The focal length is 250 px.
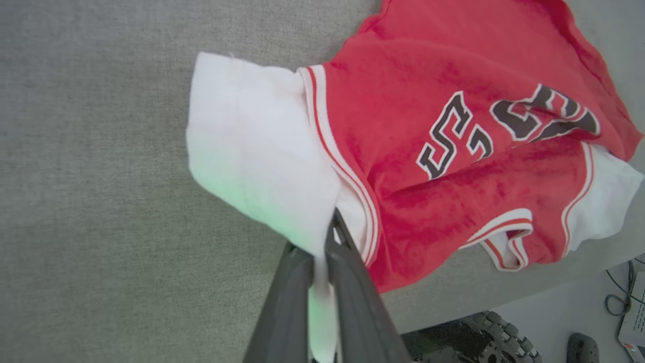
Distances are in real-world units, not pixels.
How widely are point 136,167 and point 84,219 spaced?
0.037 m

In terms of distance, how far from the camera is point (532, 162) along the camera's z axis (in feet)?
0.666

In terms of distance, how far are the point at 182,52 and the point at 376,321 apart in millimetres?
159

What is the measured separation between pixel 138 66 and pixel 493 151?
0.237m

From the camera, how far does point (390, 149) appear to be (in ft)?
0.512

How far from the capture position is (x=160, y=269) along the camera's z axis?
0.449 feet

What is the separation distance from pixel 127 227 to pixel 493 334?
0.630 meters

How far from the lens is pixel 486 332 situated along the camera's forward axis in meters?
0.481

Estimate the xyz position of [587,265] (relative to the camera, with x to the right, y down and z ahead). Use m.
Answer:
(0.302, 0.103, 0.265)

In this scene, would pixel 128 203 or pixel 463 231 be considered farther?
pixel 463 231

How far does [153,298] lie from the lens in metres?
0.137

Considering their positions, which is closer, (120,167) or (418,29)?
(120,167)

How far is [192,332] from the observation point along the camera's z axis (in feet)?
0.480

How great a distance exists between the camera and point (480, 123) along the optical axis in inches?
6.99

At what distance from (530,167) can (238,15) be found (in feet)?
0.813

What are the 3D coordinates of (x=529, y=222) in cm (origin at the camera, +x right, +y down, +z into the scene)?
(16.0, 3.6, 18.5)

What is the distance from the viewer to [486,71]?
16.7 cm

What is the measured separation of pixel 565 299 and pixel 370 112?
1064 mm

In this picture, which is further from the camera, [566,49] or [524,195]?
[566,49]

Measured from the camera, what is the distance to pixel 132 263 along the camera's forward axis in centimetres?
13.2

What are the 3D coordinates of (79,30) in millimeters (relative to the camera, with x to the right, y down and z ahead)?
(-130, -78, 124)

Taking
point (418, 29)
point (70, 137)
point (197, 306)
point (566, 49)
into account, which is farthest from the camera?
point (566, 49)

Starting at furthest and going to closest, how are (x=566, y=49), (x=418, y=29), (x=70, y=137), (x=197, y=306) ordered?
(x=566, y=49)
(x=418, y=29)
(x=197, y=306)
(x=70, y=137)
